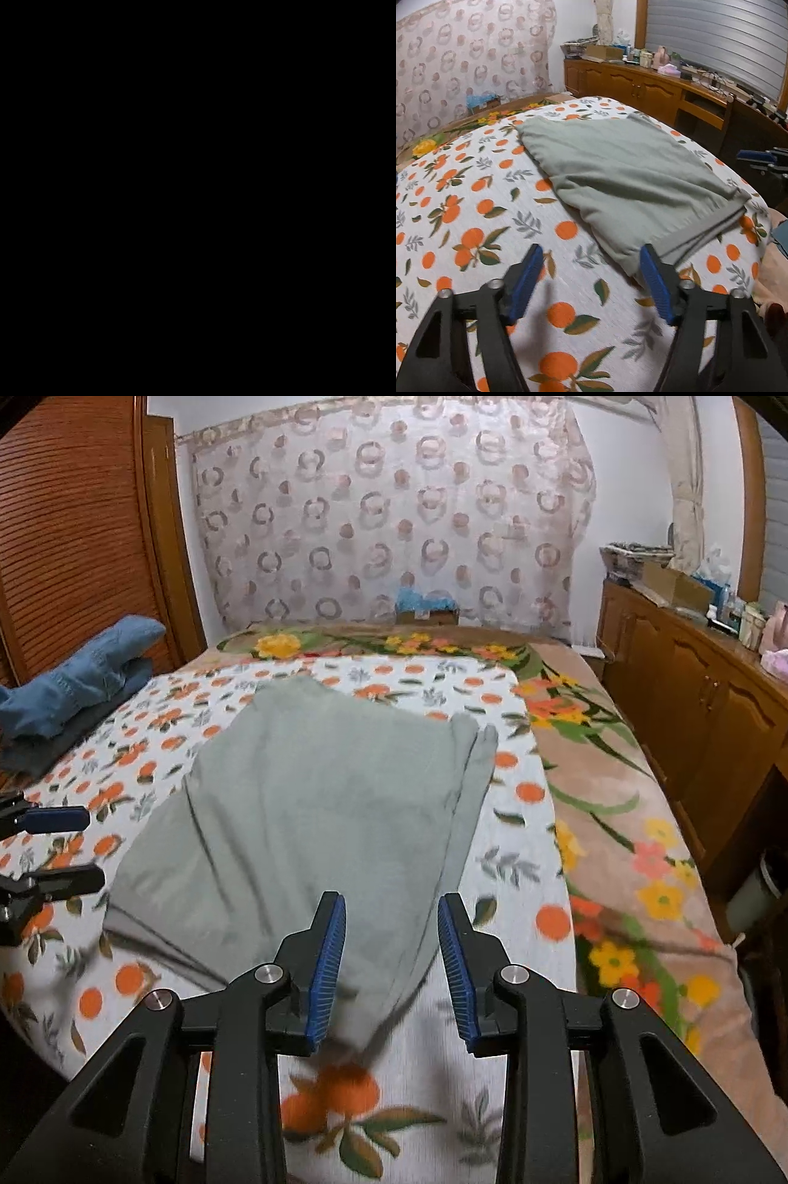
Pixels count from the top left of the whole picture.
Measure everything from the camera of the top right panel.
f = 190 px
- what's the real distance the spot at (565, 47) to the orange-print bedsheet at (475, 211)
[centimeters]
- 224.7 centimeters
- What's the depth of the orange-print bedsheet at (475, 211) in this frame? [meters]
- 0.175 meters
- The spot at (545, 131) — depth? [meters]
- 0.257 meters
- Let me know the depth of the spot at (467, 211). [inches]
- 6.9 inches
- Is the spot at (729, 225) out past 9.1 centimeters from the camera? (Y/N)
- Y
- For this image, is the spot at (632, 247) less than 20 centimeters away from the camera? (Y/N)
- Y
